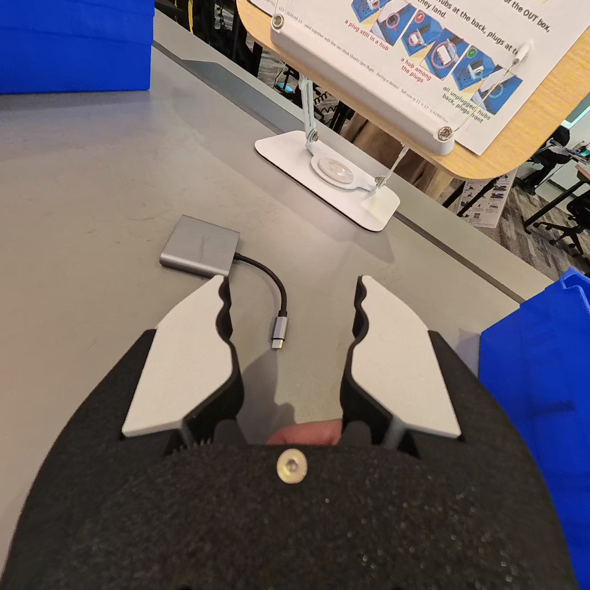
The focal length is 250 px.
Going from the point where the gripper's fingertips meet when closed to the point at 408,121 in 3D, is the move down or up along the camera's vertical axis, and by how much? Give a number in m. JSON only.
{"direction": "up", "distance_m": 0.152}

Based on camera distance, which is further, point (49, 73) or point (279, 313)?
point (49, 73)

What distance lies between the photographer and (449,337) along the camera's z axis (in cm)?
27.2

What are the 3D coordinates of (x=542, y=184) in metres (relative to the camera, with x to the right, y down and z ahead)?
(4.882, -2.188, 4.889)

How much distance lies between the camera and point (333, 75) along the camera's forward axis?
9.51 inches

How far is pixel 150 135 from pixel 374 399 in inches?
14.17

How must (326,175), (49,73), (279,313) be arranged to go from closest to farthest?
1. (279,313)
2. (49,73)
3. (326,175)

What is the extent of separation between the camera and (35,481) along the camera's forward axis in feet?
0.164

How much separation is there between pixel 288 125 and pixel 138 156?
30.3 cm

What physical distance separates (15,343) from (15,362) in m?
0.012

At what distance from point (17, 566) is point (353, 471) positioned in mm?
58

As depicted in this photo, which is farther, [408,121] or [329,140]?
[329,140]

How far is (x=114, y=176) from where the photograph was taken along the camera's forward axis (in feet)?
0.754

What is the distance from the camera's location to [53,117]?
24.5cm

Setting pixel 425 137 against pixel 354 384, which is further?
pixel 425 137

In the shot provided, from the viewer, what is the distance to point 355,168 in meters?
0.443

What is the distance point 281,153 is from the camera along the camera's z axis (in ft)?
1.225

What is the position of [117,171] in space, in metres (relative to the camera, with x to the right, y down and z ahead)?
(-0.168, -0.116, 0.234)

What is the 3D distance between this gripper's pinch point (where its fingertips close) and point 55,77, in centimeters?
34.8

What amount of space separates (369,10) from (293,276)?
0.258 m

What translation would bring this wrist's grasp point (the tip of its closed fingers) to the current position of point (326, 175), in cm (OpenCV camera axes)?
(4.9, -17.2, 23.3)

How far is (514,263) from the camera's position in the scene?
1.533 feet

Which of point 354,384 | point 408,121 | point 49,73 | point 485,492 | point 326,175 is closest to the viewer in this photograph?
point 485,492

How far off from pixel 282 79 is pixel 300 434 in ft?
13.696

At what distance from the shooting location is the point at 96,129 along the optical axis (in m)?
0.259

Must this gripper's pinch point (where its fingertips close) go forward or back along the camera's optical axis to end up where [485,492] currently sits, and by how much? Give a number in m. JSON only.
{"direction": "back", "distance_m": 0.094}

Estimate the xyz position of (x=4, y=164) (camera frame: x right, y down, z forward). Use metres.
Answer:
(-0.229, -0.103, 0.195)
